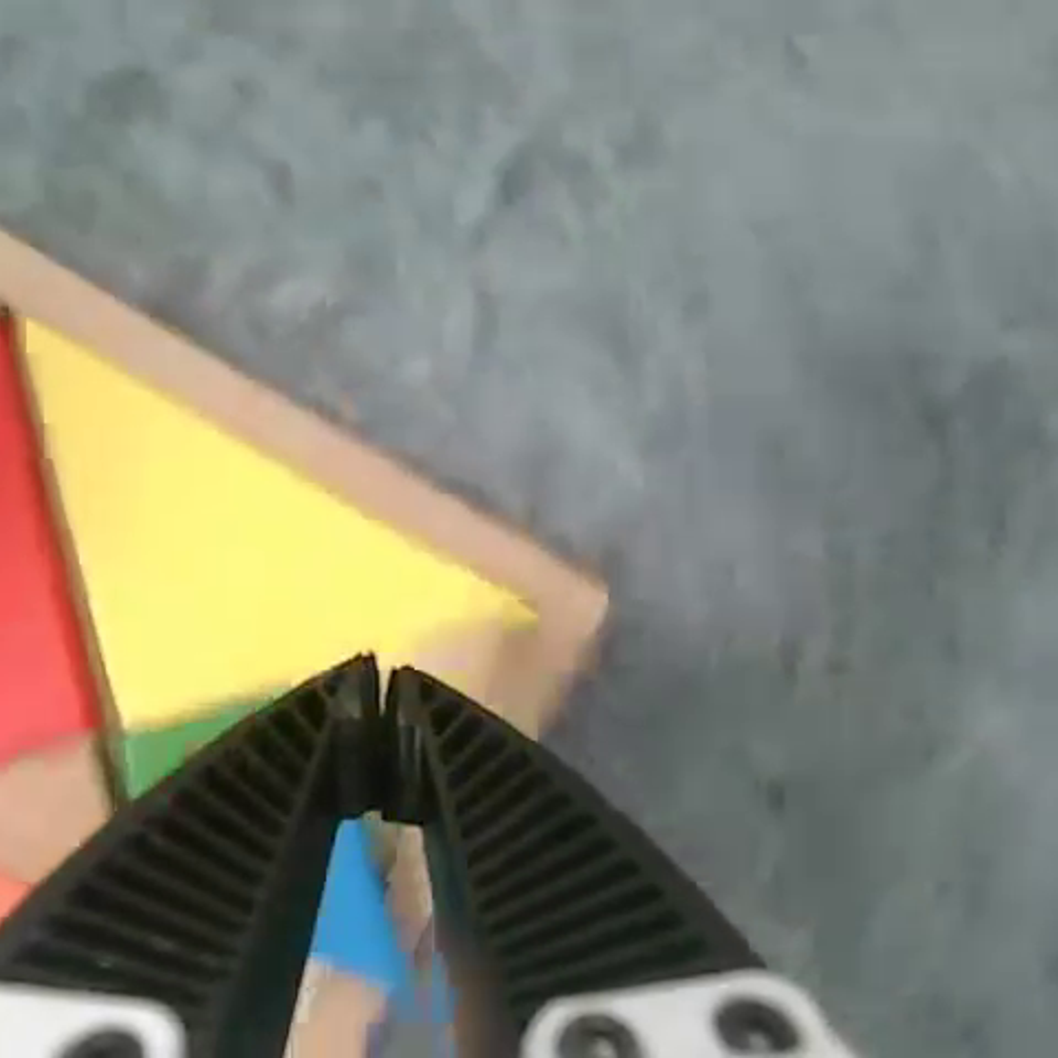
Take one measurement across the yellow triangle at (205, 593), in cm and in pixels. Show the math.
Real size ≈ 4.9 cm
Endpoints: (124, 733), (281, 462)
Size in the image = sqrt((281 - 124)^2 + (733 - 462)^2) = 313 px
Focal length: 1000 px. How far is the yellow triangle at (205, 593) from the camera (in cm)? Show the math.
Distance = focal length * real size / size in the image = 1000 * 4.9 / 313 = 15.7 cm
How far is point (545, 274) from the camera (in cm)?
18.0
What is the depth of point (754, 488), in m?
0.182
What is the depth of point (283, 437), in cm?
16.5
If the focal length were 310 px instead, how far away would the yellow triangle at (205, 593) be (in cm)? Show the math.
Distance = focal length * real size / size in the image = 310 * 4.9 / 313 = 4.9 cm
